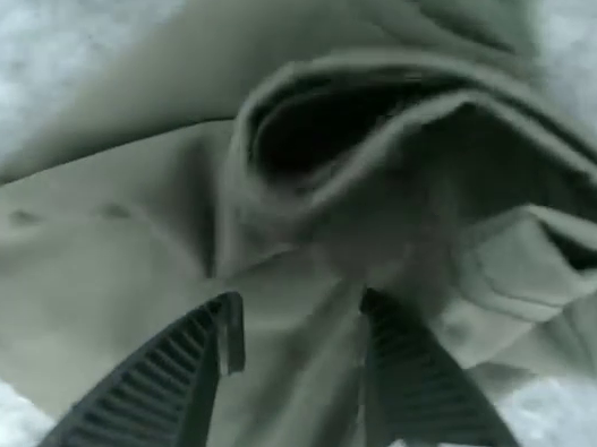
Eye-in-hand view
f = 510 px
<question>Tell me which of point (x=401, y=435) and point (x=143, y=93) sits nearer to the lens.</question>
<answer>point (x=401, y=435)</answer>
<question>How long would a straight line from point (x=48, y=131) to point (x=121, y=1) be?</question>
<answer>1.6 inches</answer>
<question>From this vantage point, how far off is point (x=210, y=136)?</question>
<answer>5.4 inches</answer>
